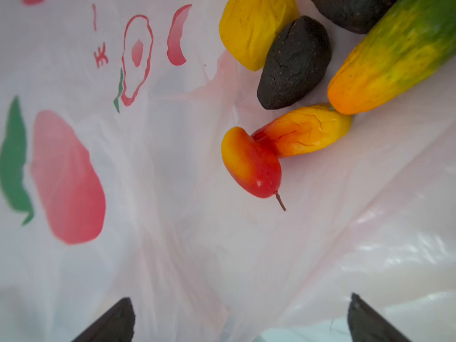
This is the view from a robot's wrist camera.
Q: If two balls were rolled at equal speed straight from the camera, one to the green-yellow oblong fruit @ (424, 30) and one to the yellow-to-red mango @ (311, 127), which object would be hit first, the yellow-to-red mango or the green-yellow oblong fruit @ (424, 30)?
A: The green-yellow oblong fruit.
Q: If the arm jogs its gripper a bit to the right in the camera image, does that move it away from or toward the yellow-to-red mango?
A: Toward.
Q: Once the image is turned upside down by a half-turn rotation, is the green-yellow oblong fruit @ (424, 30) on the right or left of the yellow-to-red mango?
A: Left.
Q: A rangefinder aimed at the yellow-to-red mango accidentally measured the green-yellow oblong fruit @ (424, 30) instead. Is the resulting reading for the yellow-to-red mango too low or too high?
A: Too low.
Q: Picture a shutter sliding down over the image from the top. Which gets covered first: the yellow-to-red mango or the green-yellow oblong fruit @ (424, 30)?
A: The green-yellow oblong fruit.
